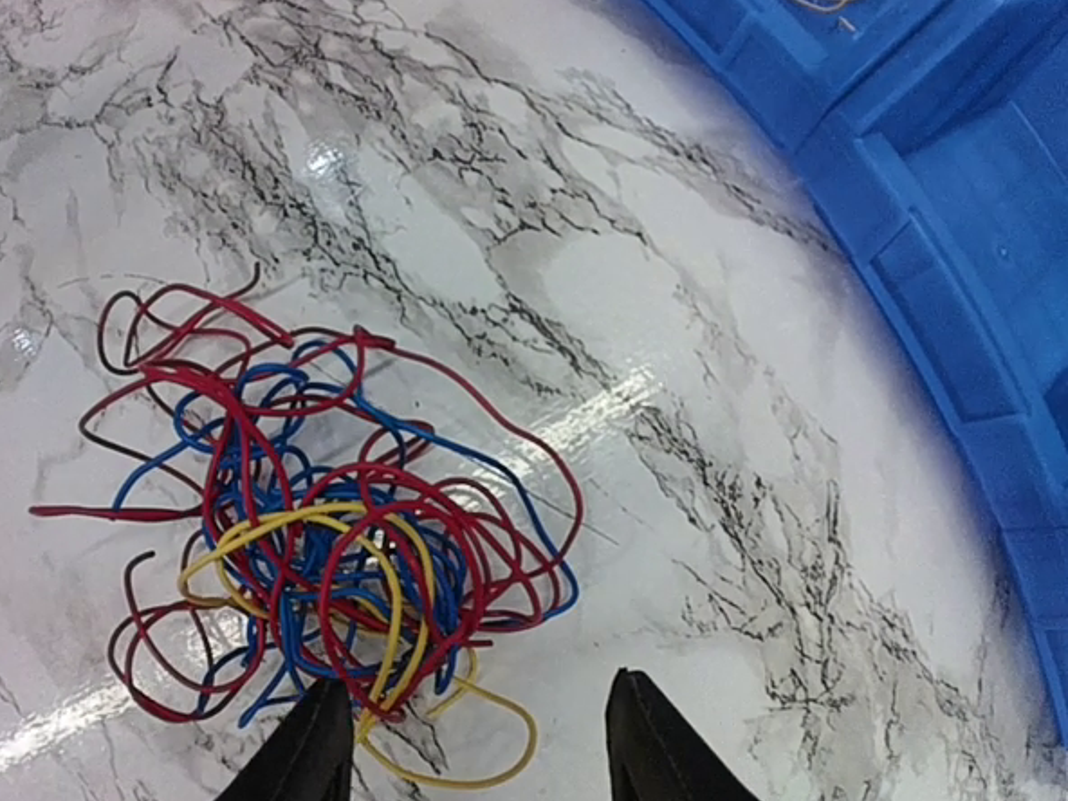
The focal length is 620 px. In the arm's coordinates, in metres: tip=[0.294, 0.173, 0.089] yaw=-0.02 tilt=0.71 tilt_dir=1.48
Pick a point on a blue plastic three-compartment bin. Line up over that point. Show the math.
Blue plastic three-compartment bin: pixel (910, 94)
Where the gripper would land: (466, 646)
Gap right in the image ≈ 0.131 m
Gap up in the image ≈ 0.147 m
Image right, in the arm's axes = (cos(yaw), sin(yaw)) = (cos(-0.02), sin(-0.02)) = (1.000, -0.020)
Image up, in the arm's axes = (-sin(yaw), cos(yaw)) = (0.020, 1.000)
Move = gap right × image right + gap up × image up = 0.131 × (1.000, -0.020) + 0.147 × (0.020, 1.000) = (0.134, 0.144) m
New position = tip + move = (0.294, 0.173) + (0.134, 0.144) = (0.428, 0.317) m
Distance to move = √(0.134² + 0.144²) = 0.197 m
Lined up before the move (within 0.02 m)? 0.197 ≥ 0.02, so no
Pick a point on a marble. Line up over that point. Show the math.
Marble: pixel (473, 161)
Where the gripper would land: (466, 646)
Gap right in the image ≈ 0.004 m
Gap up in the image ≈ 0.157 m
Image right, in the arm's axes = (cos(yaw), sin(yaw)) = (cos(-0.02), sin(-0.02)) = (1.000, -0.020)
Image up, in the arm's axes = (-sin(yaw), cos(yaw)) = (0.020, 1.000)
Move = gap right × image right + gap up × image up = 0.004 × (1.000, -0.020) + 0.157 × (0.020, 1.000) = (0.007, 0.157) m
New position = tip + move = (0.294, 0.173) + (0.007, 0.157) = (0.301, 0.330) m
Distance to move = √(0.007² + 0.157²) = 0.157 m
Lined up before the move (within 0.02 m)? 0.157 ≥ 0.02, so no
